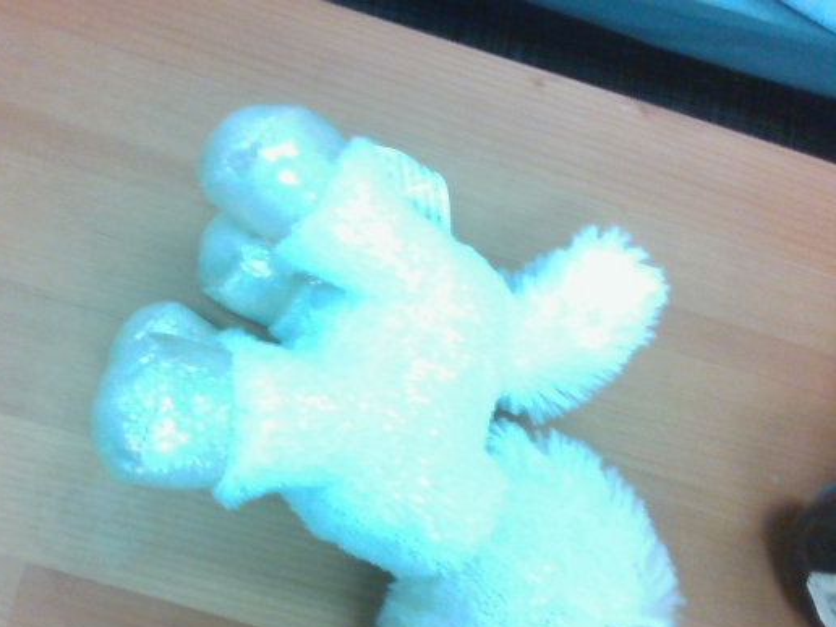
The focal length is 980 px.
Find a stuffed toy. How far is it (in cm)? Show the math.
Location: (520, 551)
Edge pixels: (115, 338), (664, 550)
Apparent size = sqrt((664 - 115)^2 + (550 - 338)^2) = 589 px
Real size: about 18.7 cm
Depth = focal length * real size / apparent size = 980 * 18.7 / 589 = 31.1 cm
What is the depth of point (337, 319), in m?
0.286
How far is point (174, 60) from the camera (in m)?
0.356
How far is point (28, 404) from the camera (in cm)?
33.9
